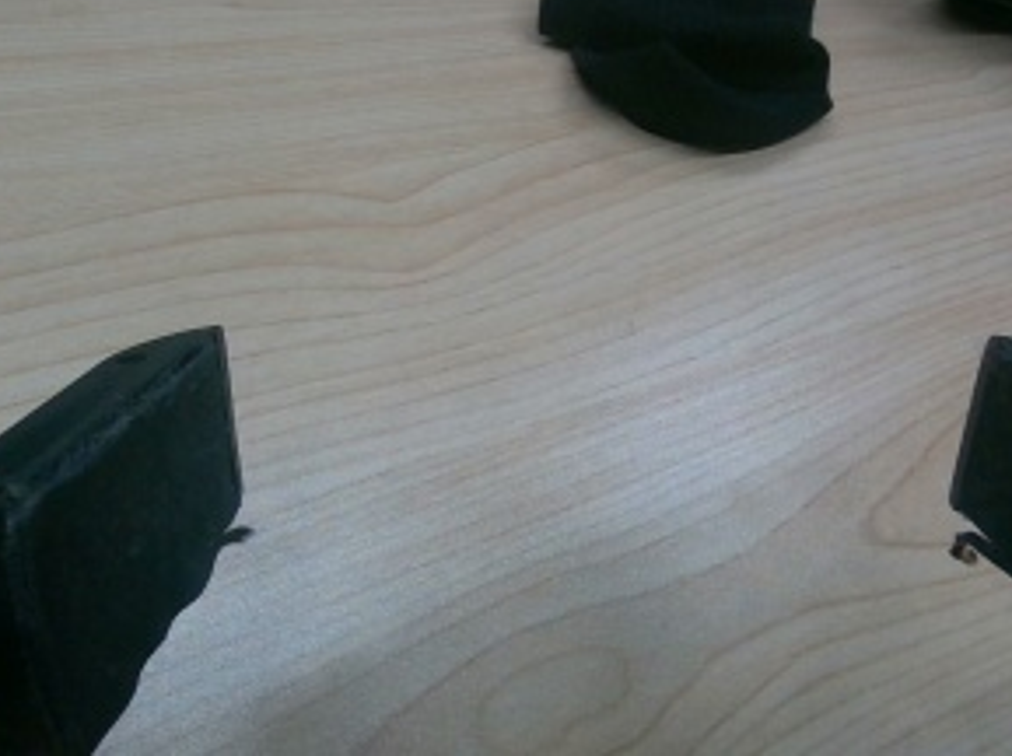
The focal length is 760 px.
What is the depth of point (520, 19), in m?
0.260
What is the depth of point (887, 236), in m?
0.200
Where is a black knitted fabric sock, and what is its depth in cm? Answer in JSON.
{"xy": [677, 12], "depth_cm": 22.6}
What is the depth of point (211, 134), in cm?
19.8
